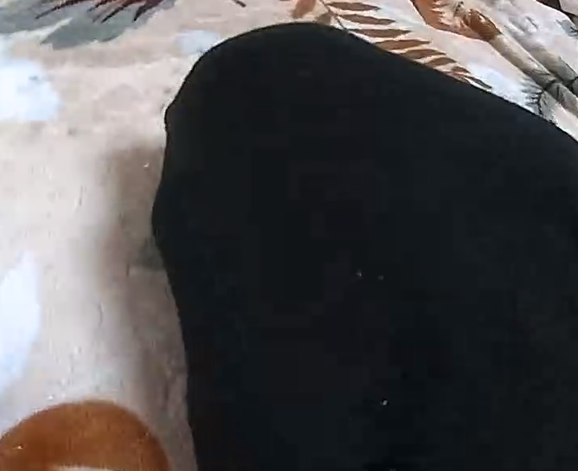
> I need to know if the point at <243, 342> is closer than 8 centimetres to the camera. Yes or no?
No
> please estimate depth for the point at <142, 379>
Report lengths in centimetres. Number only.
12.3
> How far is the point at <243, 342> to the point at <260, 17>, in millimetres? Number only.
220
